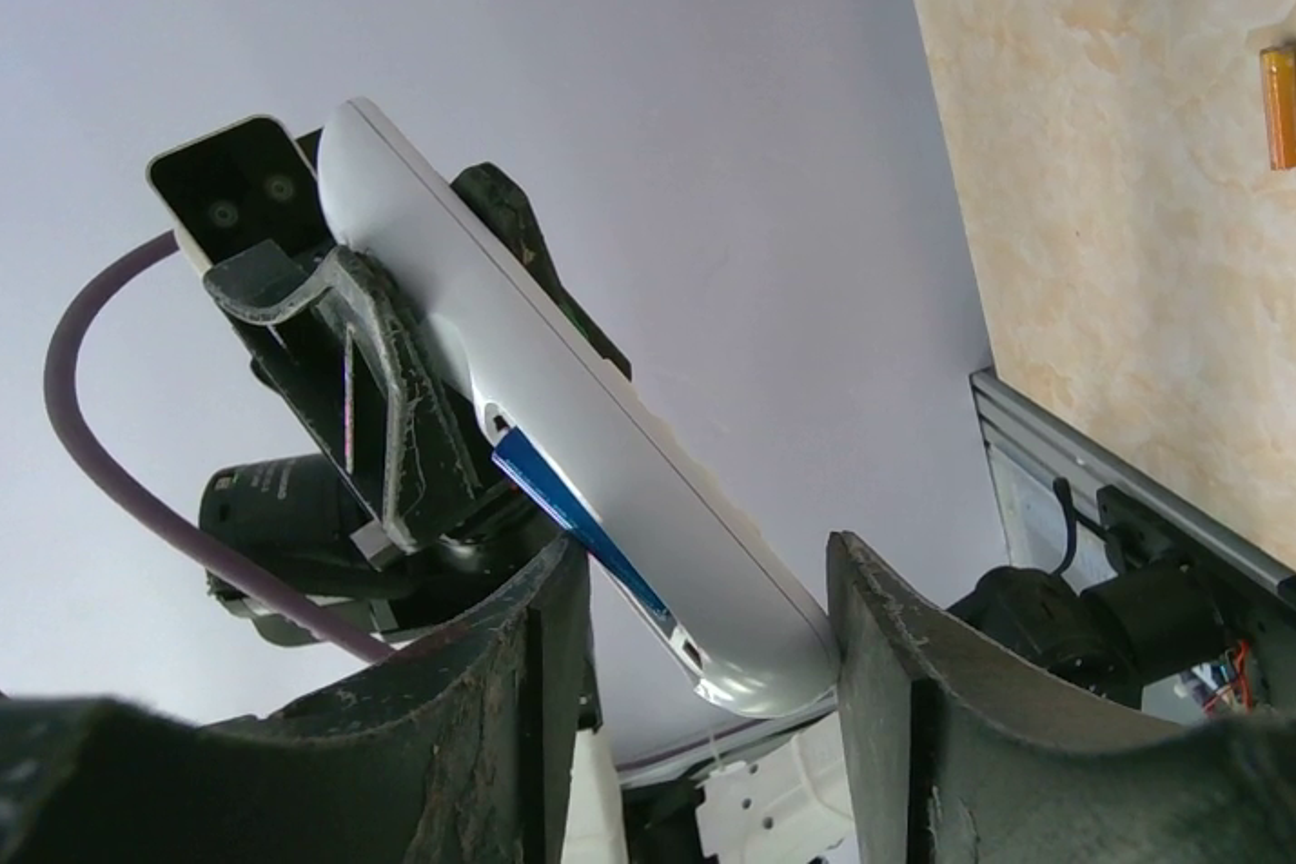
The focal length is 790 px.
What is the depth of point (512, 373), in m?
0.130
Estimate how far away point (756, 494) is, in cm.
73.2
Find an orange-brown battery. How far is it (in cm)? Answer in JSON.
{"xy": [1280, 57], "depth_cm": 27.4}
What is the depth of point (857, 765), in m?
0.114
